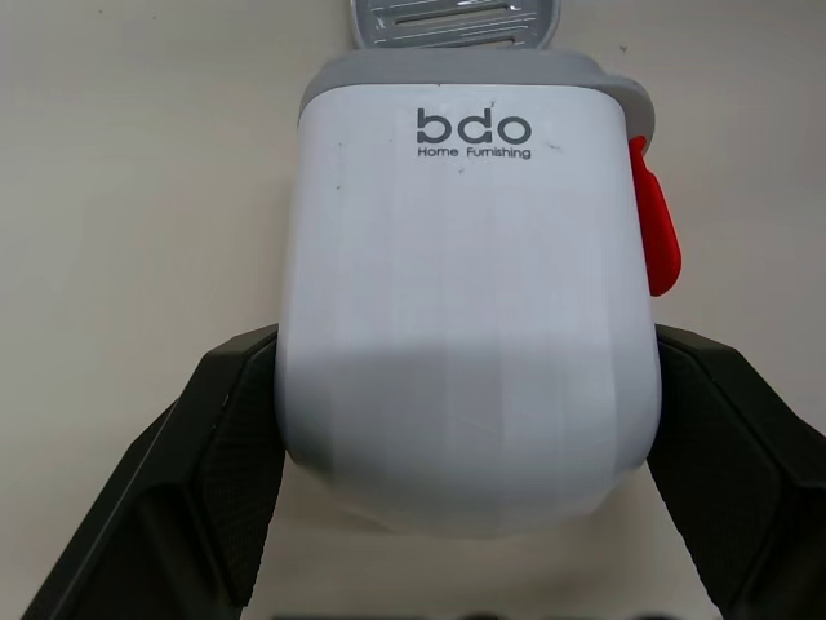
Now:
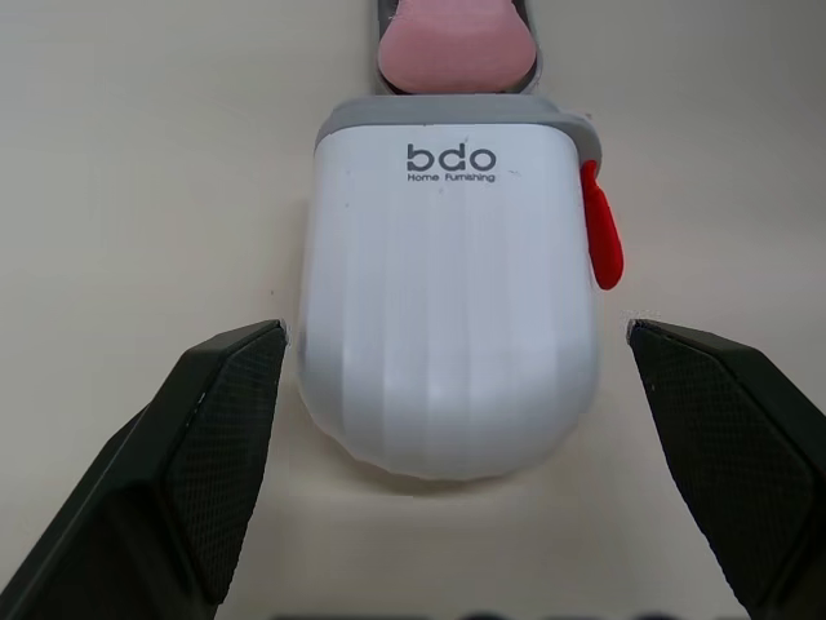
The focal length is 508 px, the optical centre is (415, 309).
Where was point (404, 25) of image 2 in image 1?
out of view
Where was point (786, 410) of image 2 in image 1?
on the gripper
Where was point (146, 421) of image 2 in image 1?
on the gripper
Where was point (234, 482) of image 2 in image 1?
on the gripper
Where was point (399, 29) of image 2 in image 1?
out of view
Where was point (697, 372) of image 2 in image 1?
on the gripper
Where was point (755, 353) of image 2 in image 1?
on the gripper
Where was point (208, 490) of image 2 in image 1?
on the gripper
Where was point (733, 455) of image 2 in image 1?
on the gripper
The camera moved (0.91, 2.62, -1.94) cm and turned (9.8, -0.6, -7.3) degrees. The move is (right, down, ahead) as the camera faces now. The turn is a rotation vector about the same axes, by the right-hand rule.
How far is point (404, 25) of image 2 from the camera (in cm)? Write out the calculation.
Match in image 1: out of view, so can't triangulate
Estimated depth: about 14.7 cm
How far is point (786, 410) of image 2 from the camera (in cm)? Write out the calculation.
Match in image 1: it moves with the camera, so can't triangulate
Estimated depth: about 6.3 cm
